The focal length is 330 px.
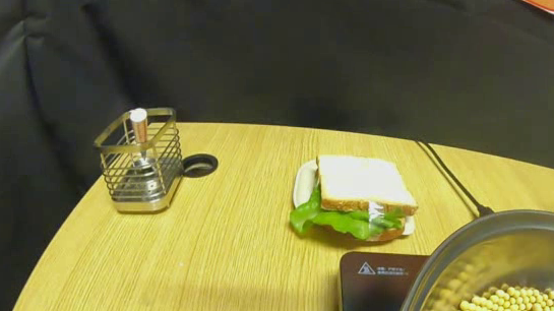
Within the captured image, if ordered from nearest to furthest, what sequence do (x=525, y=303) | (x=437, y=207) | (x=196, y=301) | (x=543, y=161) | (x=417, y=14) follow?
(x=525, y=303) → (x=196, y=301) → (x=437, y=207) → (x=417, y=14) → (x=543, y=161)

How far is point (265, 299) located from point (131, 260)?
13.4 centimetres

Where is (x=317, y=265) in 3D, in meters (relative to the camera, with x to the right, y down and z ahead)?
(0.036, 0.113, 0.276)

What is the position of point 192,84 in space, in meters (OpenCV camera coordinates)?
(-0.159, -0.156, 0.588)

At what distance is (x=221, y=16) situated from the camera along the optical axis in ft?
1.657

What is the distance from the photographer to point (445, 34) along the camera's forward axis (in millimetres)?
464

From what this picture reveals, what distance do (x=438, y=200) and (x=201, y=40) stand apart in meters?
0.479

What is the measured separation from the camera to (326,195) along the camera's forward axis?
30.1cm

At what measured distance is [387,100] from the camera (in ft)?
1.814

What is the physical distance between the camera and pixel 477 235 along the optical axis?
0.460 feet

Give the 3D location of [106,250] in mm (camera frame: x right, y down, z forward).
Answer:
(-173, 92, 278)

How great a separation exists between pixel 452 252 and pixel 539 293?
10.5 cm

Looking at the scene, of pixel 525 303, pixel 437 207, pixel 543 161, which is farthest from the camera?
pixel 543 161

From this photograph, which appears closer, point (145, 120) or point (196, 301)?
point (196, 301)

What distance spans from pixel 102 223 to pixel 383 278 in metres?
0.292

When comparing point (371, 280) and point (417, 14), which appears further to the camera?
point (417, 14)

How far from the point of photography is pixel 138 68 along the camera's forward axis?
577 mm

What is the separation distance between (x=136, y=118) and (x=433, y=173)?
0.397 m

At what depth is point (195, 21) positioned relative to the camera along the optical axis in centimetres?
51.4

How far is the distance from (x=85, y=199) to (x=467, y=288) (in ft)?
1.334

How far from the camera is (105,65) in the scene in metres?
0.576

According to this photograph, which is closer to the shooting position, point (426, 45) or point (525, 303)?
point (525, 303)

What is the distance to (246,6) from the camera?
490 millimetres
